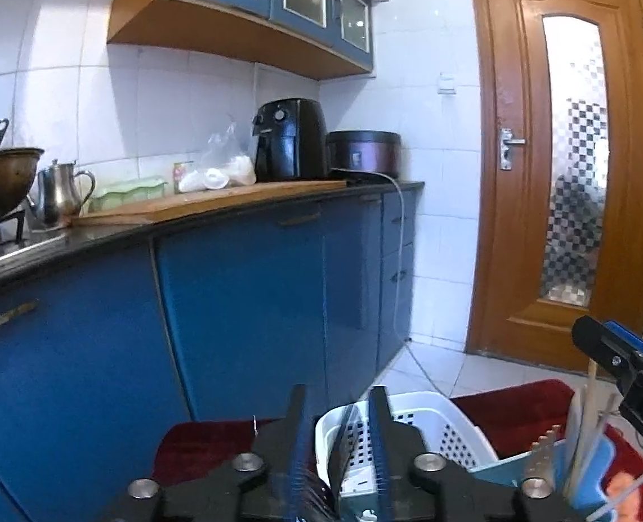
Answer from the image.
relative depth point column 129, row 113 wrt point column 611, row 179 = -0.5 ft
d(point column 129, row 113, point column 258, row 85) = 1.9 ft
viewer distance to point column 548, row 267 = 4.2 ft
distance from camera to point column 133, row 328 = 1.5 ft
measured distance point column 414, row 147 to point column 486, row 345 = 3.2 ft
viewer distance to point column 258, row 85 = 4.2 ft
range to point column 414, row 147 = 4.8 ft
